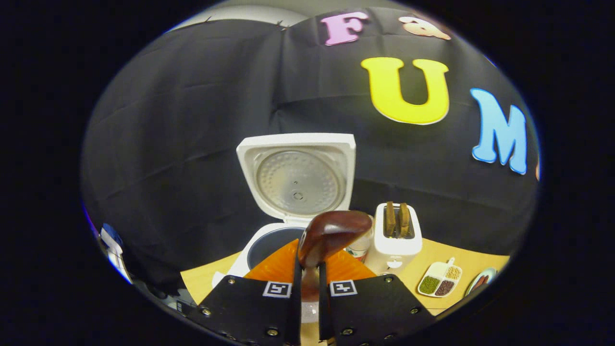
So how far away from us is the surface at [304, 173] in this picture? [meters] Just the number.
0.286
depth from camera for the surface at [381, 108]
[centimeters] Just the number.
45.1
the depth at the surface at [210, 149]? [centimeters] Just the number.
61.2
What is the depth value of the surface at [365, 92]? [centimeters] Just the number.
46.2
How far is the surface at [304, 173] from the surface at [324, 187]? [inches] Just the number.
1.9
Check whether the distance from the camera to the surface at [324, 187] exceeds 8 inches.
yes
